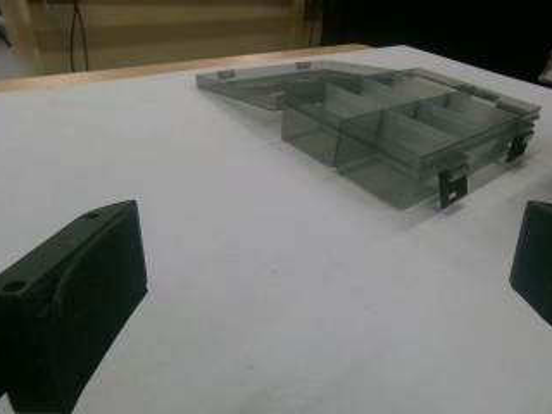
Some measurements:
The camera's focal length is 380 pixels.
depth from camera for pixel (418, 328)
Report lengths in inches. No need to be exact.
7 inches
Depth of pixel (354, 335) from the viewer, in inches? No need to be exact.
6 inches
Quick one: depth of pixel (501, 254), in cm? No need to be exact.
22 centimeters
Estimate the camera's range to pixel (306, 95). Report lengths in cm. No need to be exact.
31 centimeters
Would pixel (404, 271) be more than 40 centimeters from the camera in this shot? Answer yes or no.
no
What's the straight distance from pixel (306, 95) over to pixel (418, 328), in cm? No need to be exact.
21 centimeters
